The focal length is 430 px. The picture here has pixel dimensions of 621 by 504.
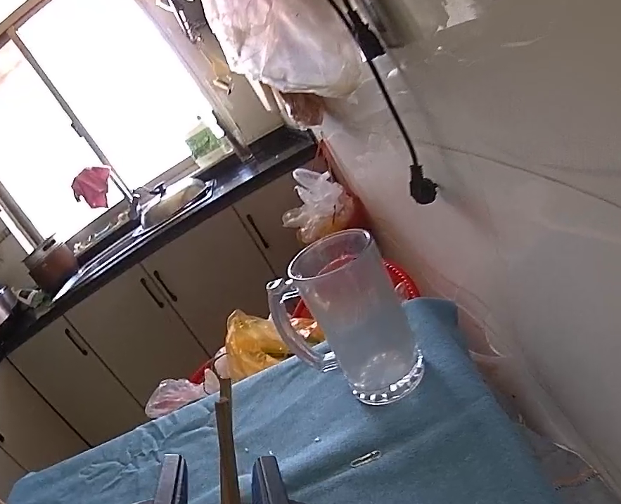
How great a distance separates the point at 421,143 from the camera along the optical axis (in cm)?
55.5

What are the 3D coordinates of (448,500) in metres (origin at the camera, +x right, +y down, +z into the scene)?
(0.113, 0.175, 0.274)

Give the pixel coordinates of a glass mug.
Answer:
[354, 327]

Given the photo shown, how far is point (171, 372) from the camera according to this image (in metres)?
1.536

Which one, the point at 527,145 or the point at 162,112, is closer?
the point at 527,145

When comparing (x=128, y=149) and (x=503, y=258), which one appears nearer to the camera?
(x=503, y=258)

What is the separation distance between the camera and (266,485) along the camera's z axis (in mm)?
97

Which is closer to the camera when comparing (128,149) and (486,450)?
(486,450)

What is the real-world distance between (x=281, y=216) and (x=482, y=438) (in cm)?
116.9

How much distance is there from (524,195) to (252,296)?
121.5cm

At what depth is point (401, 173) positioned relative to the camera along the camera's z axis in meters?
0.720

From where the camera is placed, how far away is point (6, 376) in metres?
1.330

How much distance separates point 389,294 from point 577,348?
209 mm

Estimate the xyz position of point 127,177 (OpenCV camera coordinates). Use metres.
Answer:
(-0.828, -0.380, 1.884)

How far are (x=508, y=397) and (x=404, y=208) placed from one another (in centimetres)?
38.8

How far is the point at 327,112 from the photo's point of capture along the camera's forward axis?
38.57 inches

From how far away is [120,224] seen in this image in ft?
6.160

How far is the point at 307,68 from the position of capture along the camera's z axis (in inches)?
21.10
